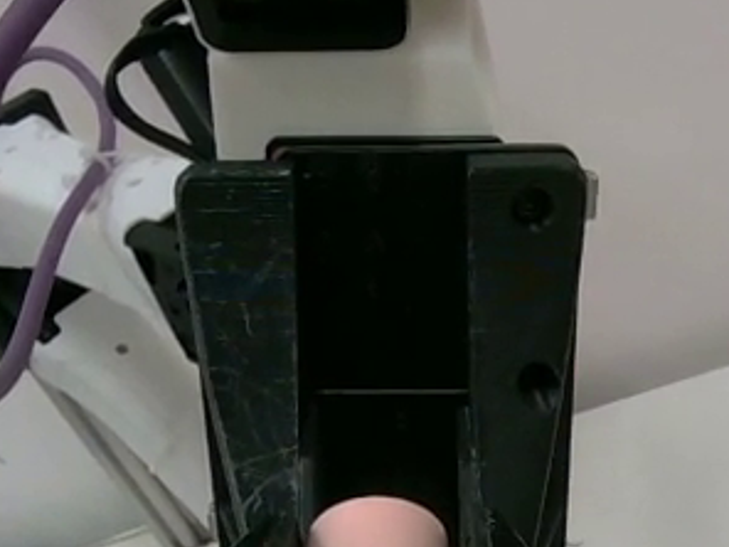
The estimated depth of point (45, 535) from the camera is 98.3 cm.
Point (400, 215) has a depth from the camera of 19.7 cm.
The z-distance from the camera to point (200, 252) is 18.5 cm.
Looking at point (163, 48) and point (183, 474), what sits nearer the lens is point (163, 48).
